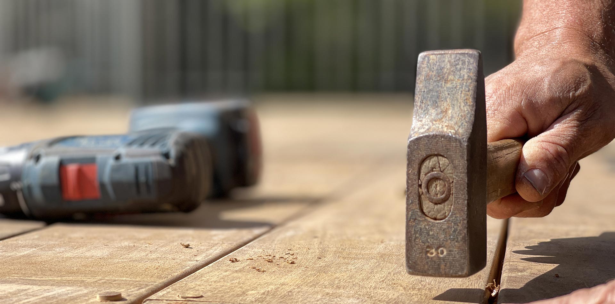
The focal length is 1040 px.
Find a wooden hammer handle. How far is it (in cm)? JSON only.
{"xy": [502, 167], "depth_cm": 59.3}
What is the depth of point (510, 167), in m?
0.601
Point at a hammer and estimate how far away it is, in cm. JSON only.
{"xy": [452, 167], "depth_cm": 54.7}
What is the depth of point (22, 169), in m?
0.813
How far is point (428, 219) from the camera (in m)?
0.553
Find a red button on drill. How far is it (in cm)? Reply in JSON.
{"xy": [79, 182], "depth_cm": 80.0}
